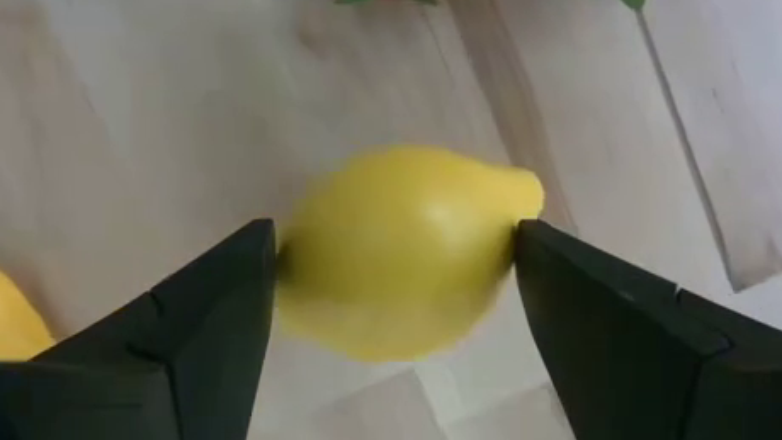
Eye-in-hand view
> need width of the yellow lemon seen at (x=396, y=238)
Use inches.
1.6 in
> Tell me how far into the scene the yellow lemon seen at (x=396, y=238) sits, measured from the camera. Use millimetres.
100 mm
